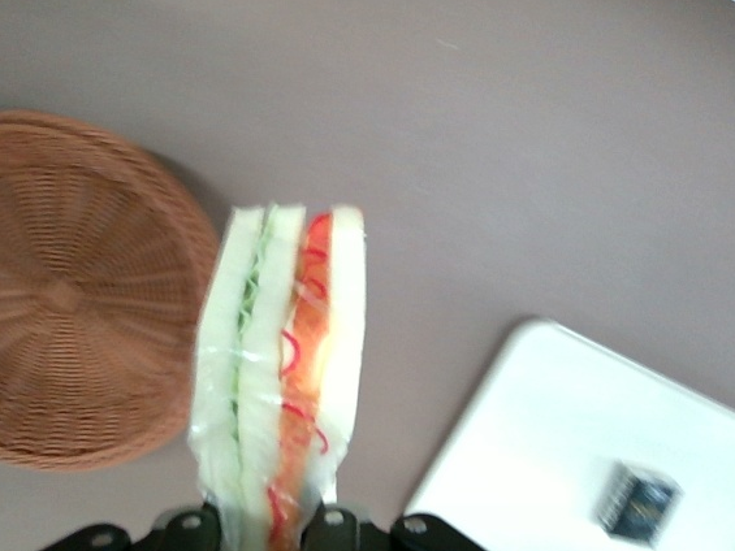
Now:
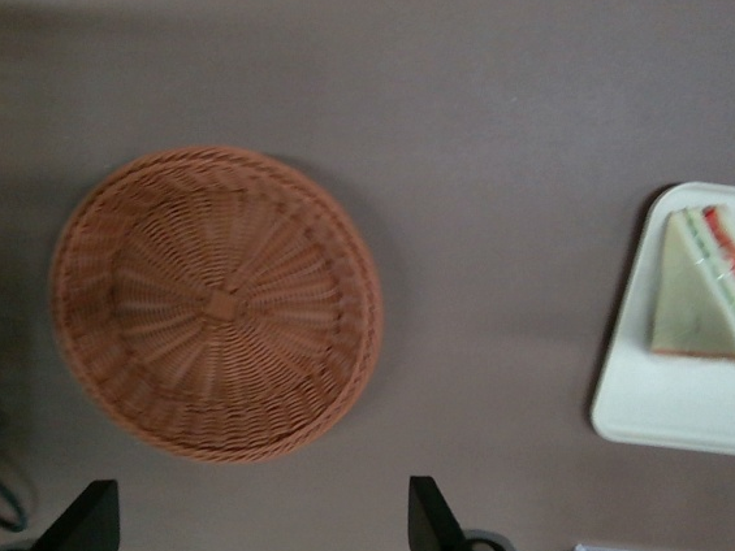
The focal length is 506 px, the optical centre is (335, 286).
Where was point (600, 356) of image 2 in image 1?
[432, 458]
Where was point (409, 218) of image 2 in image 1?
hidden
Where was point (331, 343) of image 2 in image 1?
[170, 369]
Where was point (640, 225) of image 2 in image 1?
[502, 345]
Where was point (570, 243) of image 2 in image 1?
[435, 342]
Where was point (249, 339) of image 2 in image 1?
[83, 338]
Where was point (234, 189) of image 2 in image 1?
[115, 179]
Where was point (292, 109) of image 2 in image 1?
[204, 121]
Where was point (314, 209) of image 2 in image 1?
[189, 229]
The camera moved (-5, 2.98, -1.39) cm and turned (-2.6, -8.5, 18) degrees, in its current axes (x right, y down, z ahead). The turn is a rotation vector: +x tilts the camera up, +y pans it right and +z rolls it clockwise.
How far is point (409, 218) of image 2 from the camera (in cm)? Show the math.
In image 1: hidden, so can't triangulate
Estimated depth ≈ 46.9 cm
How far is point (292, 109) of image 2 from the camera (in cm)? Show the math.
In image 1: (204, 121)
Lens distortion: small
Without the rotation = (204, 121) rotated by (2.6, 8.5, -18) degrees = (233, 138)
Shift in x = 233 - 292 = -59 px
Pixels from centre = 233 - 335 = -102 px
Depth = (focal length × move right - pixels from centre × move ahead) / shift = (506 × (-5) - (-102) × (-1.39)) / (-59) = (-2530 - 141.78) / (-59) = -2671.78 / (-59) = 45.3 cm
